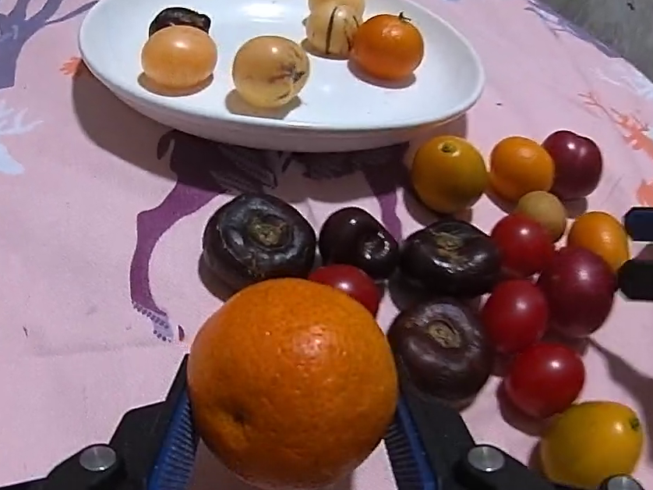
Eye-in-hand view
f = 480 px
Operator: If the bright orange mandarin @ (x=290, y=367) and the plain yellow fruit @ (x=593, y=442) traded places, would the bright orange mandarin @ (x=290, y=367) end up to the right or left of the plain yellow fruit @ (x=593, y=442)? Return JSON.
Robot: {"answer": "right"}
Operator: From the camera's view, would pushing the plain yellow fruit @ (x=593, y=442) on its left side make it slide toward the bright orange mandarin @ (x=290, y=367)? Return JSON.
Robot: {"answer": "no"}
